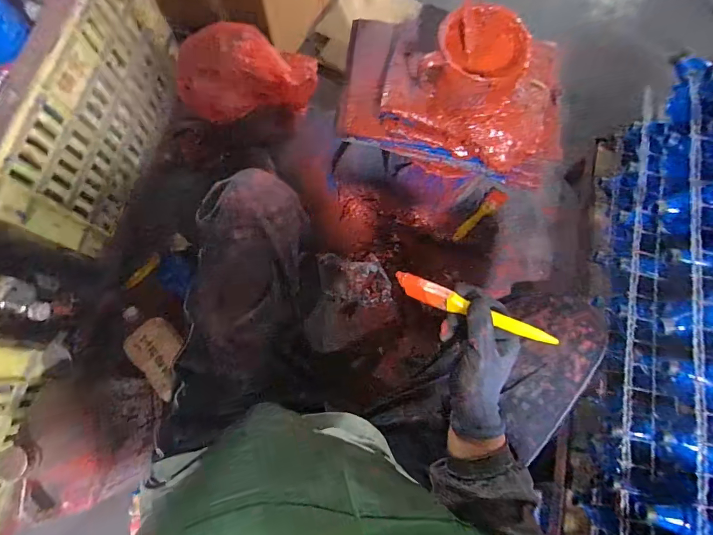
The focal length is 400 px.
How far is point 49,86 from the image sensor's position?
0.586 m

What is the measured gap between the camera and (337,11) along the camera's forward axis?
1.054 meters

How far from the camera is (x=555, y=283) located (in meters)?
0.947

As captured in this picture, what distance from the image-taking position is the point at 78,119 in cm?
65.3

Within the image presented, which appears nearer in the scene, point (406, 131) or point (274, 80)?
point (406, 131)

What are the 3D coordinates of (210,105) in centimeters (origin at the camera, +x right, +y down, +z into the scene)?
(-29.6, -32.7, 80.4)

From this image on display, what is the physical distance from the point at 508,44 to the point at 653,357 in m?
0.507

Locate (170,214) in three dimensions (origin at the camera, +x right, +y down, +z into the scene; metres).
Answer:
(-0.430, -0.123, 0.917)

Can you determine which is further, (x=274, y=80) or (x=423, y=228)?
(x=423, y=228)

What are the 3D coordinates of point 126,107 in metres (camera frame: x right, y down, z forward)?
(-0.434, -0.303, 0.750)

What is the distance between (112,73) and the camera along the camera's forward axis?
2.273 ft

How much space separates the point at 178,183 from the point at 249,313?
56.9 centimetres

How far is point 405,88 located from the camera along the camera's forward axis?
69.3 centimetres

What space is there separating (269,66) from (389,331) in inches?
23.46

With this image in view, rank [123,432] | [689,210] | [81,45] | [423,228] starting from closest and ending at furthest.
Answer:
[689,210]
[81,45]
[123,432]
[423,228]

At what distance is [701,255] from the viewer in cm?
54.4

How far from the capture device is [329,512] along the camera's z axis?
28.8cm

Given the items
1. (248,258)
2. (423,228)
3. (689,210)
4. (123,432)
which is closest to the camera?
(248,258)

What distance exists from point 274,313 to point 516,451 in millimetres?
332

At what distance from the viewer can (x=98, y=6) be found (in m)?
0.630

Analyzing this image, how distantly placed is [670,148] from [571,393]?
0.419 metres

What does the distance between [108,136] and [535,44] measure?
0.809 m

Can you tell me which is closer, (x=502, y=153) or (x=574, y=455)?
(x=502, y=153)
